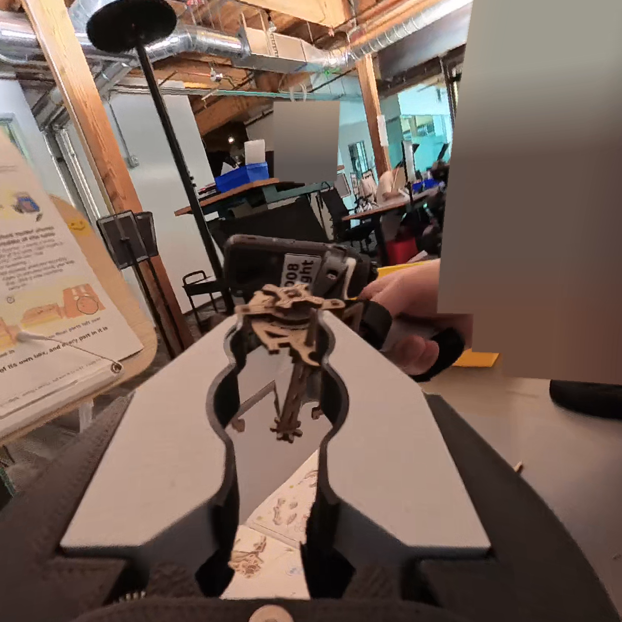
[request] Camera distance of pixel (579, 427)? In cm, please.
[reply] 36.2
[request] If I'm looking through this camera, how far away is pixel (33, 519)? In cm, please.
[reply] 6.1
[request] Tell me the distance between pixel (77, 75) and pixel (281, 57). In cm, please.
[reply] 295.9
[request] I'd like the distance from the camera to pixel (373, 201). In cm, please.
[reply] 489.9
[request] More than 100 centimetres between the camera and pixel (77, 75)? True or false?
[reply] True.
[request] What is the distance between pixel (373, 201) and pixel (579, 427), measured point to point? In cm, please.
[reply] 475.8
